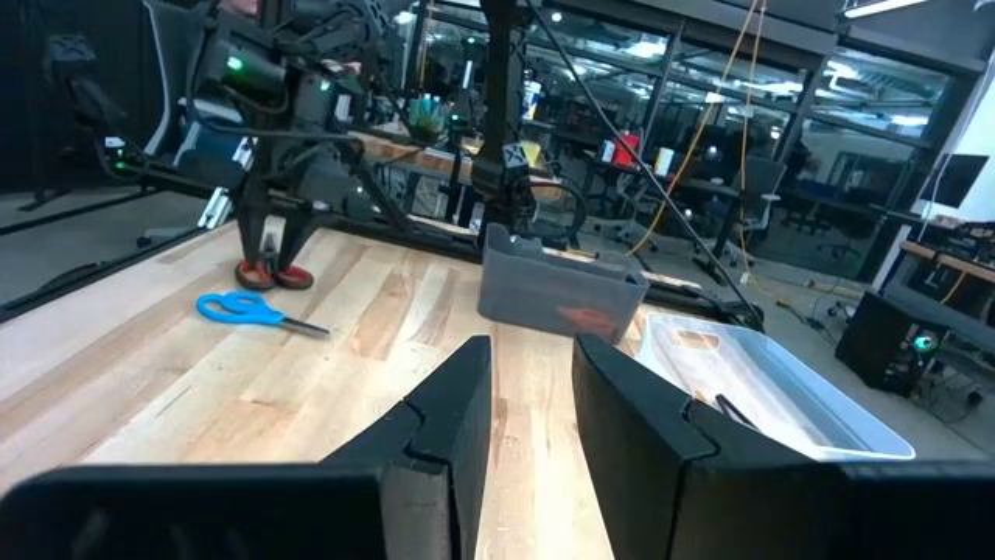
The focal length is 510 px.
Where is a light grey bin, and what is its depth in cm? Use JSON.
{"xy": [548, 293], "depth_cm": 57.2}
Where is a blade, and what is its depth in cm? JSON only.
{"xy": [291, 324], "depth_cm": 47.1}
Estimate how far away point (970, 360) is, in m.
2.853
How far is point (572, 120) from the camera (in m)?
3.886
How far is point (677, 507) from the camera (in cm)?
6.5
